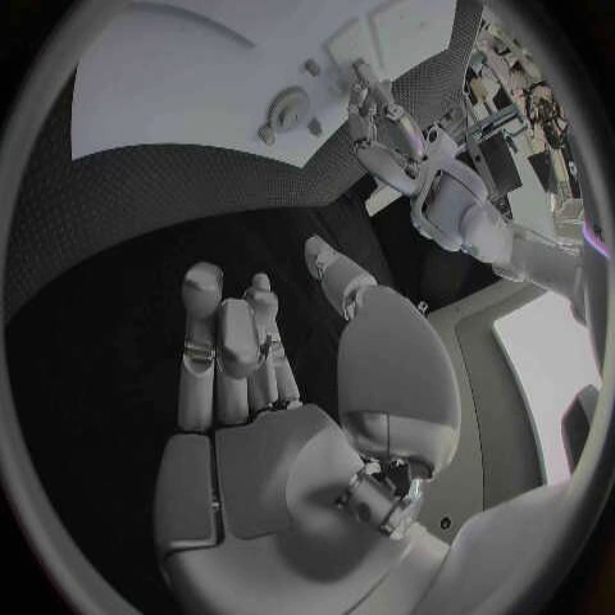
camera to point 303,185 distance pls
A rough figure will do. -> 439 mm
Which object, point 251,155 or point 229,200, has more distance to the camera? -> point 229,200
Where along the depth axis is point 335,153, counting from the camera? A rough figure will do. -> 365 mm
